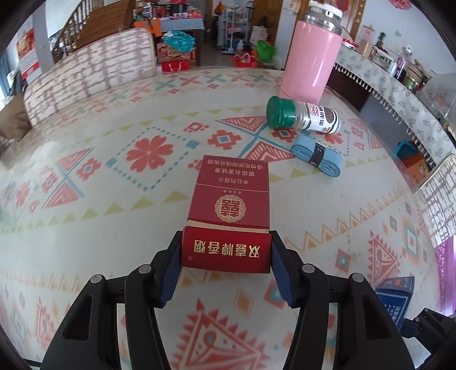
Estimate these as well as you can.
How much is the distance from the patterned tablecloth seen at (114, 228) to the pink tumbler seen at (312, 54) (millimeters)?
301

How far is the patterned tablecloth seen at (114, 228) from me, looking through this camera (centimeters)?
12.9

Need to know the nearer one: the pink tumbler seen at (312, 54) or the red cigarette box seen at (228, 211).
red cigarette box

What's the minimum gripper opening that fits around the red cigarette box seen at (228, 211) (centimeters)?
5.2

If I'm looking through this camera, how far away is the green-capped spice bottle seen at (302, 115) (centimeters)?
18.2

